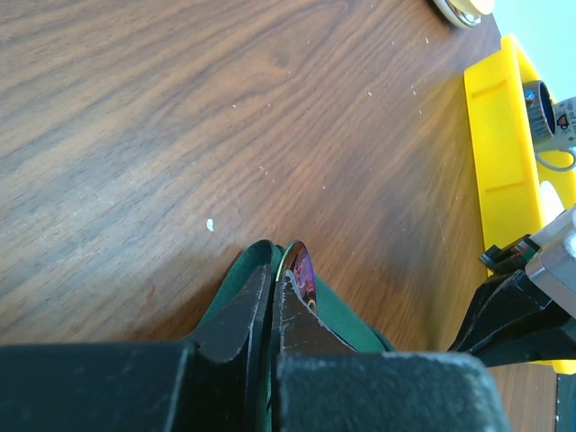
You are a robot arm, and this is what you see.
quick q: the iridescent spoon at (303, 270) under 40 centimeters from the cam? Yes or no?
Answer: yes
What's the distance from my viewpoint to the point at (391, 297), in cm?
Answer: roughly 25.9 centimeters
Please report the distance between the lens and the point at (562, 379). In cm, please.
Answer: roughly 49.7 centimeters
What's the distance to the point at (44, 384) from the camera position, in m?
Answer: roughly 0.031 meters
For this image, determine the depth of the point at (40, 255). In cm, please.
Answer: roughly 12.3 centimeters
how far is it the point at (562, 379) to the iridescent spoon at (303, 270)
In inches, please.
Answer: roughly 21.7 inches
